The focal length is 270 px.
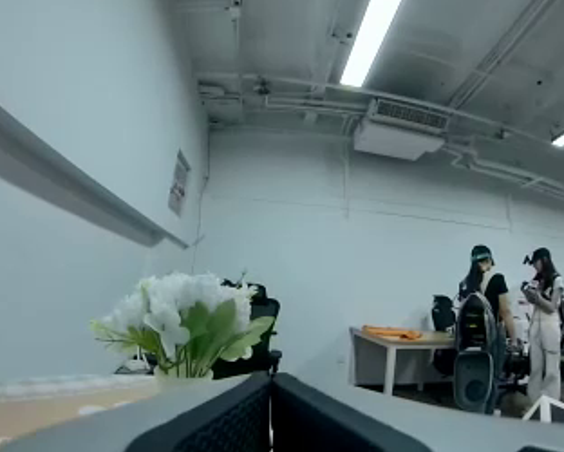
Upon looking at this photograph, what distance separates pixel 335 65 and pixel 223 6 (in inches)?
49.83

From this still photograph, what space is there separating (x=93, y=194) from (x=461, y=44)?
11.010 ft

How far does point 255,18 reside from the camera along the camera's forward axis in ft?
6.788

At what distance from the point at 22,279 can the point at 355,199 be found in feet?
10.375

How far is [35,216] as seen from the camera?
92.5cm

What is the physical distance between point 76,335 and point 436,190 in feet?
13.232

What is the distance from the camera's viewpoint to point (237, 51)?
2.114 metres

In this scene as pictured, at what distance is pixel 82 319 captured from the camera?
1.266 meters

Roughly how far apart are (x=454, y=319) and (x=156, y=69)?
3.512 meters

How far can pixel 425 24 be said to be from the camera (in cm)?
204.2

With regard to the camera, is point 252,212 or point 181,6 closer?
point 181,6

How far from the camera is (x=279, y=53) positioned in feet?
8.002

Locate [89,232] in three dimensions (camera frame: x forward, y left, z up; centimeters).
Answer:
(133.9, 108.8, -2.8)

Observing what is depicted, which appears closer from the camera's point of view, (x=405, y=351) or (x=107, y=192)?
(x=107, y=192)

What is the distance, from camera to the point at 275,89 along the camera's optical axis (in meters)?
2.853

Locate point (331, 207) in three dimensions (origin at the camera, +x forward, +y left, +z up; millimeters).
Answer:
(3216, -591, 228)

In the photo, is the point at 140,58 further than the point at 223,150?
No

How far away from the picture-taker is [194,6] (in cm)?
165.1

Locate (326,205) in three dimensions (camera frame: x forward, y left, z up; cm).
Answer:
(321.6, -52.6, 24.9)

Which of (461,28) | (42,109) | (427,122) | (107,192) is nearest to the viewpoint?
(42,109)

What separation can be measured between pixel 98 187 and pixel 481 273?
2733mm

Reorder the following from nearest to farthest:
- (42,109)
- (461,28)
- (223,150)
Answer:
(42,109), (461,28), (223,150)

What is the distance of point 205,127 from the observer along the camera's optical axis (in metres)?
3.047
